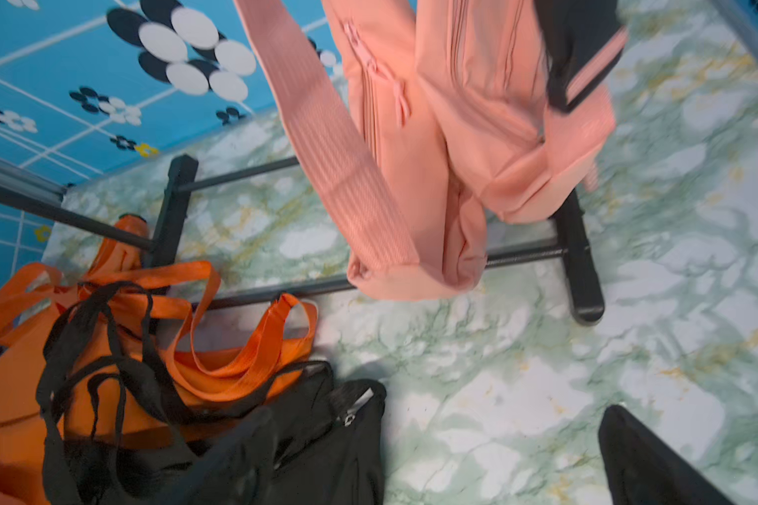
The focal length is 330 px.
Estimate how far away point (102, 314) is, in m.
0.415
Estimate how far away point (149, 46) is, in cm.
49.0
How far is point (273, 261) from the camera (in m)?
0.451
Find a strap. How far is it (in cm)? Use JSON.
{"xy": [338, 164], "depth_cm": 16.3}
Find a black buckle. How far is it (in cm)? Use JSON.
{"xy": [577, 5], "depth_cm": 12.1}
